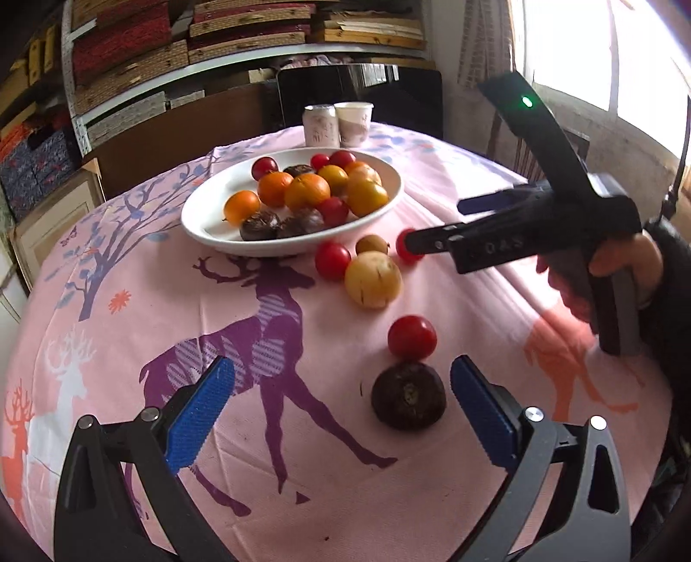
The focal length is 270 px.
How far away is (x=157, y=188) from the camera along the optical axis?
0.42 meters

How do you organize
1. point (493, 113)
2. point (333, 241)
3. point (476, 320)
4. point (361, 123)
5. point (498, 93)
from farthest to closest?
point (493, 113)
point (361, 123)
point (333, 241)
point (476, 320)
point (498, 93)

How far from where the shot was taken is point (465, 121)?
1.26 m

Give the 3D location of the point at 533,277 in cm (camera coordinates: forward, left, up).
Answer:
(20.6, -18.3, 0.7)

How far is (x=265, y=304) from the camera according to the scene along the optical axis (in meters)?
0.20

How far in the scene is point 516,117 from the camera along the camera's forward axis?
98 mm

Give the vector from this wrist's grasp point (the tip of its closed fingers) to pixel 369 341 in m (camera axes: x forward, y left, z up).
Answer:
(0.046, -0.019, -0.004)

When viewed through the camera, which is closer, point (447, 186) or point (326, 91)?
point (447, 186)

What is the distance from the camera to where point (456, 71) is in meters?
1.07

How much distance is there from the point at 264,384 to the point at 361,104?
51.6 cm

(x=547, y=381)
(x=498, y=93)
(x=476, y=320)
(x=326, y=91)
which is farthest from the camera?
(x=326, y=91)

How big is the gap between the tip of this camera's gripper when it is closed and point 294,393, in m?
0.05

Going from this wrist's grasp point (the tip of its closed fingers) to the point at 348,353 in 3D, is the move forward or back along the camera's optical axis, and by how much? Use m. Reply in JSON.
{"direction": "forward", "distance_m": 0.040}

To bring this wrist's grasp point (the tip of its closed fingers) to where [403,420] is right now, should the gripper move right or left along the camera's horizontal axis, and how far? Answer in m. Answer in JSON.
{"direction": "right", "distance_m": 0.032}

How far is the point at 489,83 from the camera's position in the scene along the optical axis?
0.10 m

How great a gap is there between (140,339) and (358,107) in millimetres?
473

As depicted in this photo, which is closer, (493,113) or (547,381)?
(547,381)

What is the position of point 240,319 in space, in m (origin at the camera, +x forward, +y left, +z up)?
(0.193, 0.078, -0.027)

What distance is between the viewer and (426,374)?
0.14 metres

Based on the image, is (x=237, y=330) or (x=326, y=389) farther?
(x=237, y=330)

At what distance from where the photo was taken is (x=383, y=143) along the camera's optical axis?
18.27 inches

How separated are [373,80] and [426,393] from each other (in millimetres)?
1389

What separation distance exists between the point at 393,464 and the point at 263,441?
0.07 meters

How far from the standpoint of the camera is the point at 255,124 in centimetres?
98.8

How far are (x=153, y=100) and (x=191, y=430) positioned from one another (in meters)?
1.31

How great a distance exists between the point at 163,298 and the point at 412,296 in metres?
0.22

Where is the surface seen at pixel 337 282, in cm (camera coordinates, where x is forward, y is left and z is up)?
(21.5, 0.3, 0.2)
